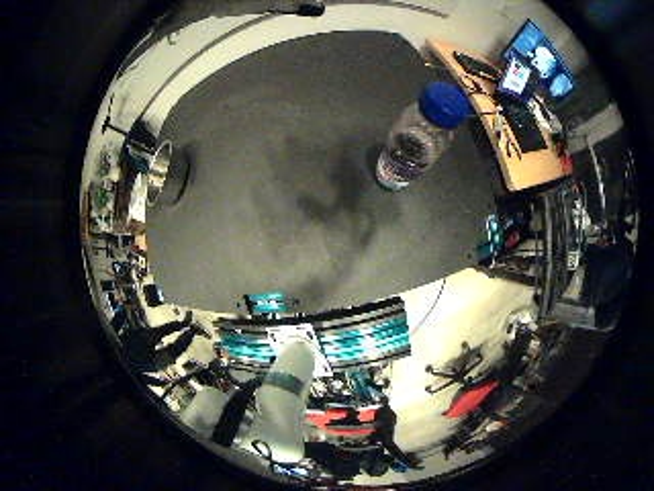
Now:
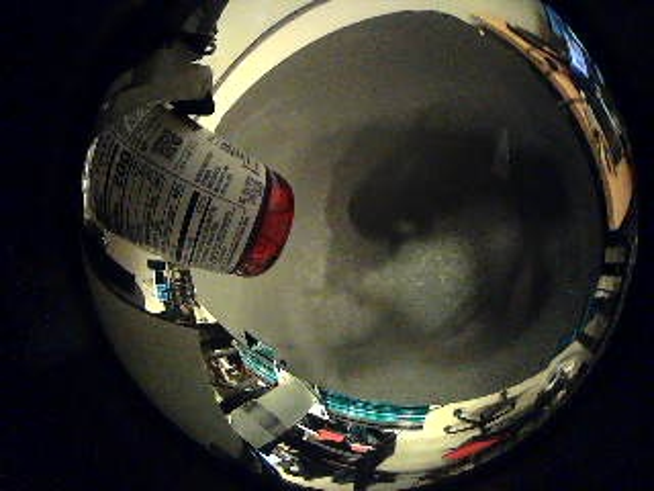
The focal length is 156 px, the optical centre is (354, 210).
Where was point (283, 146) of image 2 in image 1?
[281, 134]
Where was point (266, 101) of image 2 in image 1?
[249, 94]
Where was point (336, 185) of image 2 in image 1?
[330, 161]
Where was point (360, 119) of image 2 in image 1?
[341, 123]
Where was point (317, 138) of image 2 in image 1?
[312, 131]
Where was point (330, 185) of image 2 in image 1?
[326, 161]
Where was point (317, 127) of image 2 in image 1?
[310, 124]
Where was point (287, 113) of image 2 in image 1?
[278, 109]
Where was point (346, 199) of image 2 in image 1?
[338, 168]
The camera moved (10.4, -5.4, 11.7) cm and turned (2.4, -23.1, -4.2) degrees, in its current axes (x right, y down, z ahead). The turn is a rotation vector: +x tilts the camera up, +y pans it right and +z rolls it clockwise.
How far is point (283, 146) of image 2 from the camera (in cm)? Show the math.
Match in image 1: (281, 134)
Lens distortion: too large to triangulate
Depth ≈ 23.8 cm
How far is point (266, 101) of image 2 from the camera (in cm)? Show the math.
Match in image 1: (249, 94)
Lens distortion: too large to triangulate
Depth ≈ 32.1 cm
